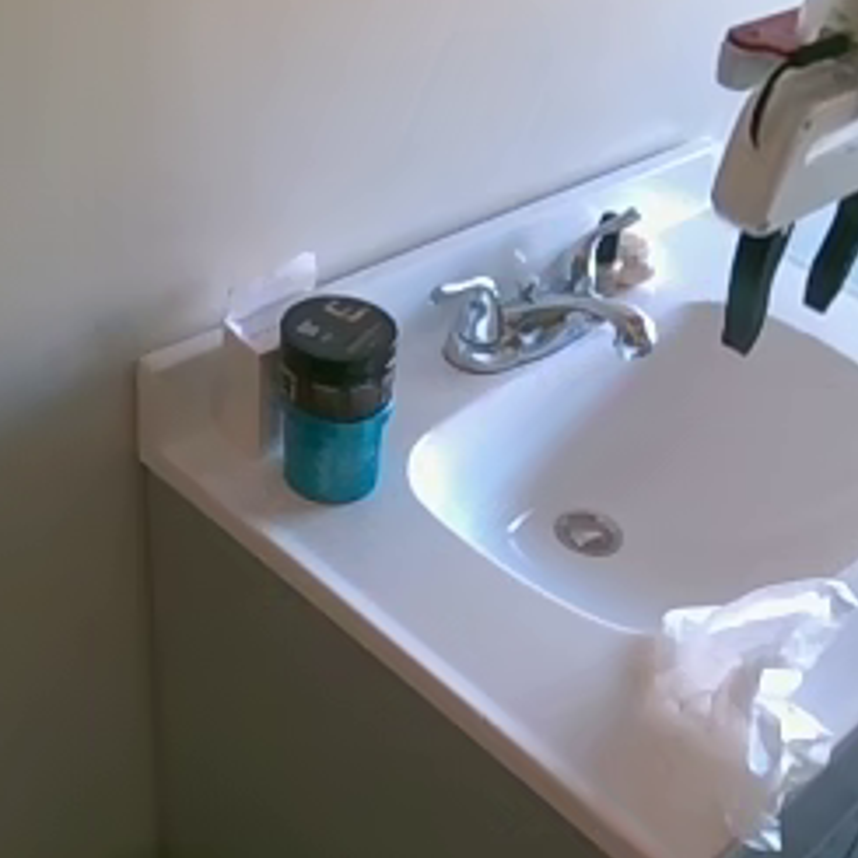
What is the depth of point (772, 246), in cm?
77.3
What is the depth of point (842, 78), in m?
0.73
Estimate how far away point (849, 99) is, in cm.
72.4
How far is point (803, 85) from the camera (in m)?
0.71
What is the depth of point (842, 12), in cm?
70.7
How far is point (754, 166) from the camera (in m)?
0.72
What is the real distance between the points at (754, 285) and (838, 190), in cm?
6.8
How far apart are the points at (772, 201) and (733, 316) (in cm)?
10.9
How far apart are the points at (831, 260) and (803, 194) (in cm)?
12.9
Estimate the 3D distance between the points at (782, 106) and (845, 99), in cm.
4.4
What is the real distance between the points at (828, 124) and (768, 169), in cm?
4.4
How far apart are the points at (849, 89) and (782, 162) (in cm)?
5.7
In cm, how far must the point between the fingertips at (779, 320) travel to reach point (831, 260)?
5.0
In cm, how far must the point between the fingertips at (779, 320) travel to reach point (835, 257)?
5.2
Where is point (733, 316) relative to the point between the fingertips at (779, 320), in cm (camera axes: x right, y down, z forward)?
-3.5, 0.5, -4.0
